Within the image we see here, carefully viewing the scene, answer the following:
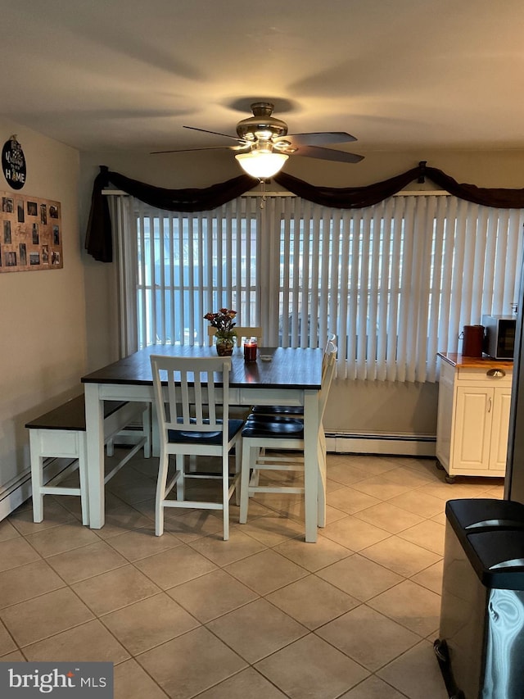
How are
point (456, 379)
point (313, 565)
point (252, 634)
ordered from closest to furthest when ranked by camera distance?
point (252, 634), point (313, 565), point (456, 379)

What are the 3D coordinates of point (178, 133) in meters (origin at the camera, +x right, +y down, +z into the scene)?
(-0.56, -1.44, 3.75)

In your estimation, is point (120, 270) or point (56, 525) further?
point (120, 270)

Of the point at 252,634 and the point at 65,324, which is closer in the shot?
the point at 252,634

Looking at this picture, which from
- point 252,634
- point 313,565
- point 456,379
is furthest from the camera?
point 456,379

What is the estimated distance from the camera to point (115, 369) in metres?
3.38

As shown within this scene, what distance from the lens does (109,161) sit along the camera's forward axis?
4.46 m

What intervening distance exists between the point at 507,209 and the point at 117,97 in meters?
2.90

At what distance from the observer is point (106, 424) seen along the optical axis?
11.3 ft

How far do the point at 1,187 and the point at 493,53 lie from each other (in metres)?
2.69

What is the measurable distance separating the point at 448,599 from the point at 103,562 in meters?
1.72

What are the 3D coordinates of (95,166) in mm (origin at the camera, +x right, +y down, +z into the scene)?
(-1326, -1453, 4480)

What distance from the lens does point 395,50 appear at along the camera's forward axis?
7.31 ft

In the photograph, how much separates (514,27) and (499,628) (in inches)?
78.4

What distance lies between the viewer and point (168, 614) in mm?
2484

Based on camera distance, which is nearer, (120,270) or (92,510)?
(92,510)

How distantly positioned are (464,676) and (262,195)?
3.42 m

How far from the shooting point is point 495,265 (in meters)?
4.28

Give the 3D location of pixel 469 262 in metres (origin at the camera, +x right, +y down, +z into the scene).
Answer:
(1.58, -0.66, 4.29)

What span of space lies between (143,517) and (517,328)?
237 cm

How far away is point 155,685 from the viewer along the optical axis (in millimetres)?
2059

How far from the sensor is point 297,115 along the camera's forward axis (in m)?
3.26

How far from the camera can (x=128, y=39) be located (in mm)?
2160
